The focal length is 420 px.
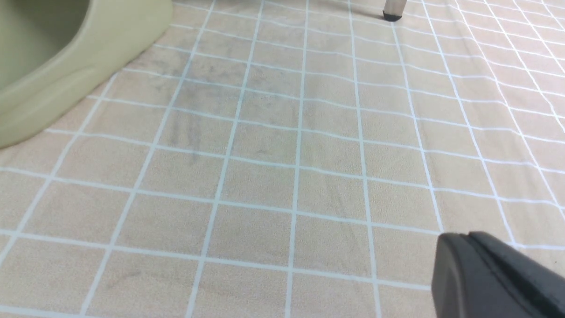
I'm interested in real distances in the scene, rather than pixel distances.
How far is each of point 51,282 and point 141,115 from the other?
13.3cm

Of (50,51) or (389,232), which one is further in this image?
(50,51)

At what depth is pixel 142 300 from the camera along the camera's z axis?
0.708 ft

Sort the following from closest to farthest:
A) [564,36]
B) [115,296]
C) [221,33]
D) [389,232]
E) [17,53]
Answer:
[115,296] < [389,232] < [17,53] < [221,33] < [564,36]

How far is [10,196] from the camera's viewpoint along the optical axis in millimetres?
247

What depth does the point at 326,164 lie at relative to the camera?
302 mm

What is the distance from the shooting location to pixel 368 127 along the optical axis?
33.7cm

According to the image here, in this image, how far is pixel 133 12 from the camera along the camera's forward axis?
335 mm

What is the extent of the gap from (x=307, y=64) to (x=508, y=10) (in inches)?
13.11

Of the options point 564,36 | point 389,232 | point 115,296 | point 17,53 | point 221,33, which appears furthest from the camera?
point 564,36

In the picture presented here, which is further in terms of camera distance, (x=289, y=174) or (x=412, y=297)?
(x=289, y=174)

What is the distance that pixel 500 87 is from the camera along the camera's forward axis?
1.335 ft

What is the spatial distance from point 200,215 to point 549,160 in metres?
0.28

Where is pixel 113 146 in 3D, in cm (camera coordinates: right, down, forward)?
(-11.1, -0.8, 28.5)

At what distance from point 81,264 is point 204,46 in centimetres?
22.6

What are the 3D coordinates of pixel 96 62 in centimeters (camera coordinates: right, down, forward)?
(-13.3, -6.9, 31.0)

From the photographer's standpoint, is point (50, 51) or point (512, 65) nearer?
point (50, 51)

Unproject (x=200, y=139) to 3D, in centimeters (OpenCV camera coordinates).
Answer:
(-5.8, -1.4, 30.2)

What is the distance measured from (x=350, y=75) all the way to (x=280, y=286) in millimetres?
221

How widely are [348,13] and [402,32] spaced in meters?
0.06

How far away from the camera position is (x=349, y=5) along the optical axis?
0.49 meters

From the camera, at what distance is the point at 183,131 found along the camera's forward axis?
0.30 meters

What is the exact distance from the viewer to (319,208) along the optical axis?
273 millimetres
